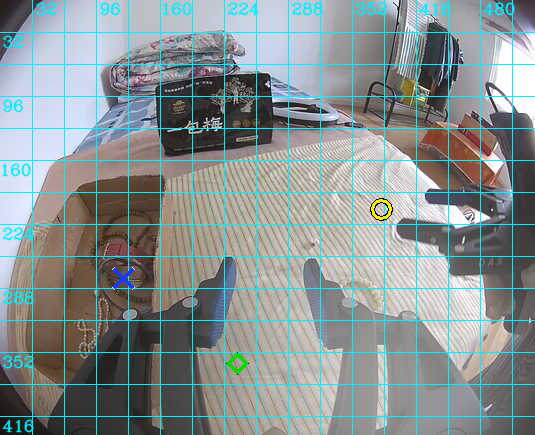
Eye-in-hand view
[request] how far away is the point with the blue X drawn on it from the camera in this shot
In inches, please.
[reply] Around 7.4 inches.
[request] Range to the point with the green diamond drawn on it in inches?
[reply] It's 6.0 inches away.
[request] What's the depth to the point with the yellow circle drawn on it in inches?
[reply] About 12.1 inches from the camera.
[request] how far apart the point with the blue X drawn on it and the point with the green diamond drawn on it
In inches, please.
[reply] That's roughly 6.2 inches.
